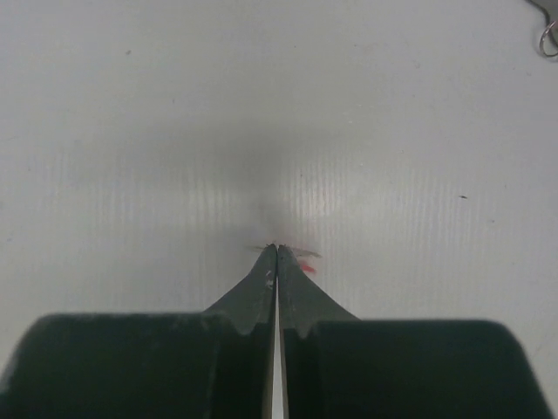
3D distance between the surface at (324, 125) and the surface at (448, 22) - 9.6 cm
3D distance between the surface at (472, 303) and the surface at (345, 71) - 16.1 cm
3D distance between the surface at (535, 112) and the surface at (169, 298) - 24.7 cm
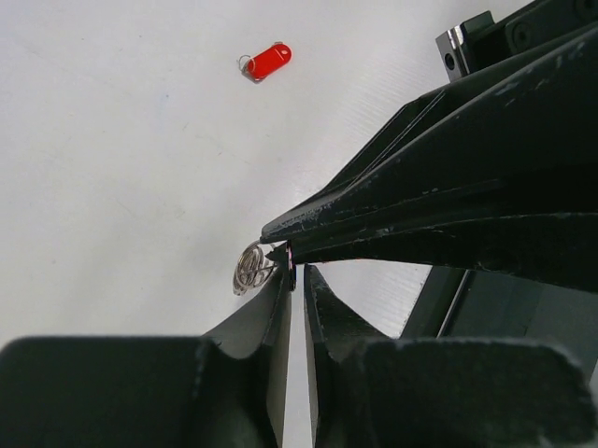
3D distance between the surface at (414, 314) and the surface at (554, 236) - 26.9 cm
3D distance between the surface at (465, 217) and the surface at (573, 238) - 2.2 cm
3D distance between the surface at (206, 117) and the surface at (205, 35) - 9.0 cm
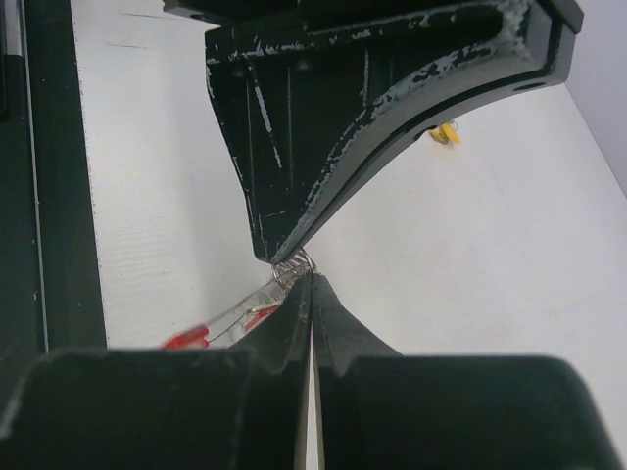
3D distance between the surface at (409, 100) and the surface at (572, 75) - 69.0 cm
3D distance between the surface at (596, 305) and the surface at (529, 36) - 50.3 cm
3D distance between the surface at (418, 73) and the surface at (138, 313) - 26.3 cm
